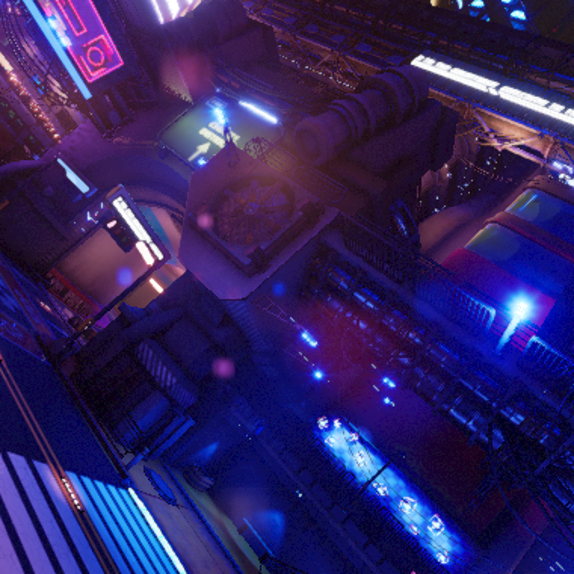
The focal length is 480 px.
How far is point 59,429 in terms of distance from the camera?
50.6 feet

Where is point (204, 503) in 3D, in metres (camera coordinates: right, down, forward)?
(-4.48, 11.47, 25.28)

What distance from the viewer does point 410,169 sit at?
103 feet

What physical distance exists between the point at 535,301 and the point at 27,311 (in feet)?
116

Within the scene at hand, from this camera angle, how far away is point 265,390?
28118 millimetres

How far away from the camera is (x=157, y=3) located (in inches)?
2148

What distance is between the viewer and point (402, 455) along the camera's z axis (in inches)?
1188

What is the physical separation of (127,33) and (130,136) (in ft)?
22.7

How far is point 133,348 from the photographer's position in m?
23.4

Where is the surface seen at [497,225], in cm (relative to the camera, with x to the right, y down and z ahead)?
(1712, -513, 4359)

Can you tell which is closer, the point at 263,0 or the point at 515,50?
the point at 515,50

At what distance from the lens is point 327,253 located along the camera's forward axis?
2109 cm

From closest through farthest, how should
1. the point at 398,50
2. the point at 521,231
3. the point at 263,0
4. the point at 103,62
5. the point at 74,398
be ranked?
1. the point at 74,398
2. the point at 103,62
3. the point at 521,231
4. the point at 398,50
5. the point at 263,0

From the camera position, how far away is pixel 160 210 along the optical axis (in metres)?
38.1

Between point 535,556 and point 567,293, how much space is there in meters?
23.7

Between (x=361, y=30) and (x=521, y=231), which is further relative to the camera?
(x=361, y=30)

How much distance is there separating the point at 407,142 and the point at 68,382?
939 inches

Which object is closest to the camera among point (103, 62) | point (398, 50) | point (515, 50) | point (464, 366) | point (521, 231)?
point (464, 366)

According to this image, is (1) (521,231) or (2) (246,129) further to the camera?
(1) (521,231)

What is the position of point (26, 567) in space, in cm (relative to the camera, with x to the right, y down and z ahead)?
(-498, 536, 860)

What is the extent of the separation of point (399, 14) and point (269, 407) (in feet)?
154

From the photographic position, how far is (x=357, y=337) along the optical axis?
2111cm

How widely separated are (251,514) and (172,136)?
24.3 metres
